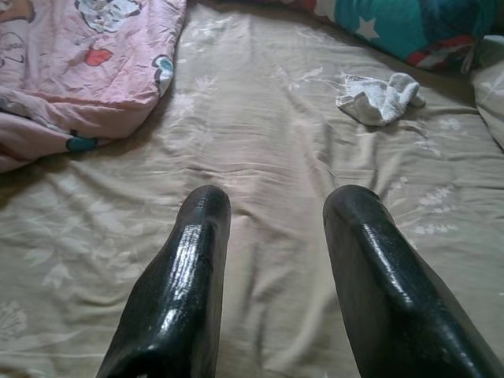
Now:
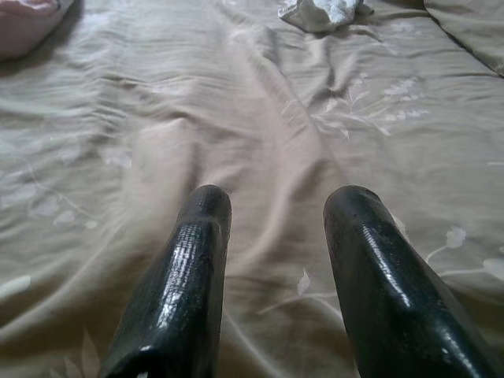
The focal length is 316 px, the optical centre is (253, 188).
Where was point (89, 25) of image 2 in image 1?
[179, 108]
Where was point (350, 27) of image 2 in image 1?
[400, 123]
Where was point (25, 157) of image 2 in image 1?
[131, 238]
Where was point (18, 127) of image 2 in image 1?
[126, 208]
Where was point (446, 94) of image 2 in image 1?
[477, 208]
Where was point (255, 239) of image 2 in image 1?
[292, 341]
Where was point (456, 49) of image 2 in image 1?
[498, 156]
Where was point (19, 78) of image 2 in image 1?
[126, 159]
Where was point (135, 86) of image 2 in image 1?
[212, 177]
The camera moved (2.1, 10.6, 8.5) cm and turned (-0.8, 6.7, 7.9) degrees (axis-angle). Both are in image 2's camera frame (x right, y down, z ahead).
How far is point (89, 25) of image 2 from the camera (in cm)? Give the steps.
In image 1: (179, 108)
Lens distortion: small
Corrected for the turn = (179, 108) rotated by (0.8, -6.7, -7.9) degrees = (127, 114)
Parallax in y = 114 - 25 = 89 px
Pixels from centre = 114 - 188 = -74 px
Depth = (focal length * move down - pixels from centre * move ahead) / parallax = (316 * 10.6 - (-74) * 8.5) / 89 = (3349.6 - (-629)) / 89 = 3978.6 / 89 = 44.7 cm
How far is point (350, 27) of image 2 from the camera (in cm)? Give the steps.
In image 1: (400, 123)
Lens distortion: small
Corrected for the turn = (400, 123) rotated by (0.8, -6.7, -7.9) degrees = (348, 105)
Parallax in y = 105 - 27 = 78 px
Pixels from centre = 105 - 188 = -83 px
Depth = (focal length * move down - pixels from centre * move ahead) / parallax = (316 * 10.6 - (-83) * 8.5) / 78 = (3349.6 - (-705.5)) / 78 = 4055.1 / 78 = 52.0 cm
